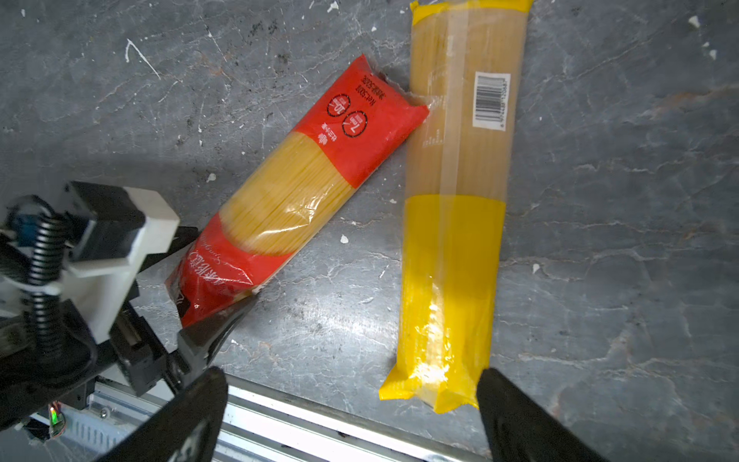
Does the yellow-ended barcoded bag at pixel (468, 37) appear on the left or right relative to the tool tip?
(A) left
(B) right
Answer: (B) right
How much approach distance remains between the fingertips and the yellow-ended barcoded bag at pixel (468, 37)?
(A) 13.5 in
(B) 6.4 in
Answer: (B) 6.4 in
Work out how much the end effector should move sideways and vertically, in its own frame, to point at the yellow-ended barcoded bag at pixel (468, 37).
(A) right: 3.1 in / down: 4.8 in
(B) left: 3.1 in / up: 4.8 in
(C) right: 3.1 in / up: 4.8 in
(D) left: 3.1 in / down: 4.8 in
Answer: (C) right: 3.1 in / up: 4.8 in
